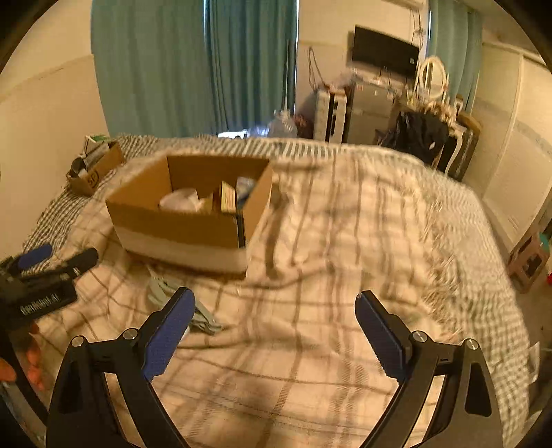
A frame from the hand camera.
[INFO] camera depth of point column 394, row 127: 46.3 in.
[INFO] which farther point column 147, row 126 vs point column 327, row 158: Point column 147, row 126.
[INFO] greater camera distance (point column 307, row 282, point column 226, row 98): Point column 226, row 98.
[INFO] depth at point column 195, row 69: 58.0 in.
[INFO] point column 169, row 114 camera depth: 51.5 in.
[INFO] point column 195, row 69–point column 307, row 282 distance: 84.7 in.
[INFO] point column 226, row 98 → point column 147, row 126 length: 50.4 in.
